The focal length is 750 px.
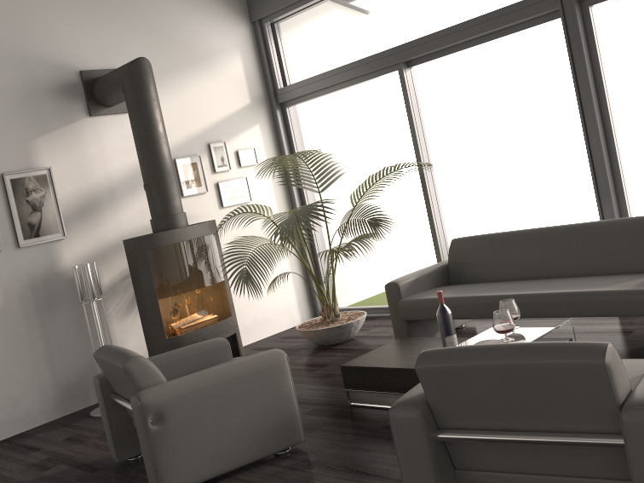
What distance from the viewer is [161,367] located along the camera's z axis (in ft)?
14.6

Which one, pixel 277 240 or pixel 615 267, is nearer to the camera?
pixel 615 267

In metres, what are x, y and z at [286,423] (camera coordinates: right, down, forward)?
(-0.19, 0.95, 3.95)

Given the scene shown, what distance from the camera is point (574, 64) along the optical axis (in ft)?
17.7

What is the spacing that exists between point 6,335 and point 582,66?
15.1 feet

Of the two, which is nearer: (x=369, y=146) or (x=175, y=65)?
(x=175, y=65)

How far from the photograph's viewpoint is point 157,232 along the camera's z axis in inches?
228

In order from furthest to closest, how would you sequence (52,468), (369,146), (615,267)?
(369,146) → (615,267) → (52,468)

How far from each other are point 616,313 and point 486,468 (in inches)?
79.4

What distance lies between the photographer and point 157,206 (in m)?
5.90

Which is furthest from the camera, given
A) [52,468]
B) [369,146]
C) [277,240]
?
[369,146]

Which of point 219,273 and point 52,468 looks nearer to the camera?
point 52,468

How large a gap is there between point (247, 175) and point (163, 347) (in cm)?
218

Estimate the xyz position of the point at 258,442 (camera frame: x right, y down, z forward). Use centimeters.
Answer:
(-33, 103, 387)

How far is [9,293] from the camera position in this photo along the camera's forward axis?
221 inches

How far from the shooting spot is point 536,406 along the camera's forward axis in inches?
96.3

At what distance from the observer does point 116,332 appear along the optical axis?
619cm

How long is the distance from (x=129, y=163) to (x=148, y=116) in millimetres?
717

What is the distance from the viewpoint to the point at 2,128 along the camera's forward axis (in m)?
5.67

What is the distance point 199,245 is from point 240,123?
5.93 ft

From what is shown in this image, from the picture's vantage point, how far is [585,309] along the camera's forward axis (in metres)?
4.46

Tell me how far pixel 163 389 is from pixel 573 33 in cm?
375

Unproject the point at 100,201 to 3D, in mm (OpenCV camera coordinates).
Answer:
(-1835, -332, 6198)
